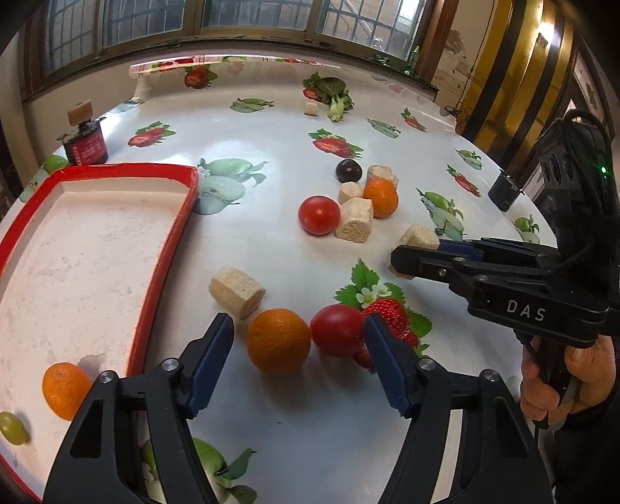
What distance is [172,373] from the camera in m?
0.066

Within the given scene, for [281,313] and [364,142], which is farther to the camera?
[364,142]

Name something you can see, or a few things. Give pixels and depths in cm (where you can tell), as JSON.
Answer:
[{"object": "red tomato", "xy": [336, 330], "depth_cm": 12.1}, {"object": "red tray", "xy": [171, 248], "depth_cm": 13.7}, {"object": "green grape", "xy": [14, 427]}, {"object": "dark plum", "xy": [349, 170], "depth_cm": 23.4}, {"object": "table", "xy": [271, 128], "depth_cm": 31.4}]

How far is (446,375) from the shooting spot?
0.063 meters

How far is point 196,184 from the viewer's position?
0.564 ft

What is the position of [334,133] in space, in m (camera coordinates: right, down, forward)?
(0.057, -0.191, 0.340)

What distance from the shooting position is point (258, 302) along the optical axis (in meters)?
0.143

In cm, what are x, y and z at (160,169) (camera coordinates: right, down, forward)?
(-12.2, -7.5, 17.6)

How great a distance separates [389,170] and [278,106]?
27.7cm

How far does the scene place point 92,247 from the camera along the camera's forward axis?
0.469ft

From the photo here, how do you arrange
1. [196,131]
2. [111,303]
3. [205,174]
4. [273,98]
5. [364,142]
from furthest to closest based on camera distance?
[273,98] → [364,142] → [196,131] → [205,174] → [111,303]

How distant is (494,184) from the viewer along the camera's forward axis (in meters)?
0.341

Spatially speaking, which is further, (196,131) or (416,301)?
(196,131)

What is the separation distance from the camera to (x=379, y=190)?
0.663ft

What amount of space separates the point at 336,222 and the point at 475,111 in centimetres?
153.9

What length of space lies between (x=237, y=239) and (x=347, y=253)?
0.287 feet

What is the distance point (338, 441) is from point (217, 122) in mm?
393

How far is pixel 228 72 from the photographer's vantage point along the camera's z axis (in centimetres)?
39.0
